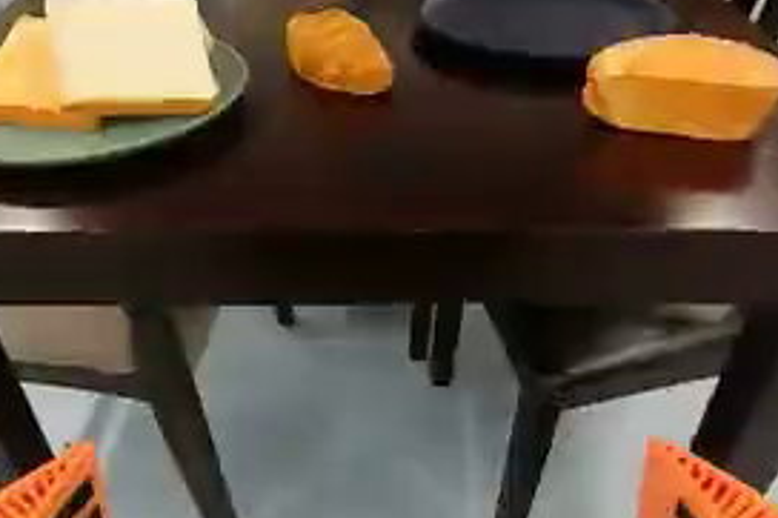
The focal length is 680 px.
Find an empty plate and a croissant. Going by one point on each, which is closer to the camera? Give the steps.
Empty plate: pixel (533, 21), depth ~ 68.7 cm
Croissant: pixel (344, 52), depth ~ 55.5 cm
Compare the depths: 55.5 < 68.7
Answer: croissant
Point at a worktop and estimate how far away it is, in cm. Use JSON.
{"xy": [404, 184], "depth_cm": 45.9}
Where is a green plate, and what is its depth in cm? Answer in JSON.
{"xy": [170, 135], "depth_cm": 47.6}
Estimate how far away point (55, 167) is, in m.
0.474
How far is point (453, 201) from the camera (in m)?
0.442
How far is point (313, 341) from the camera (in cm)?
137.1
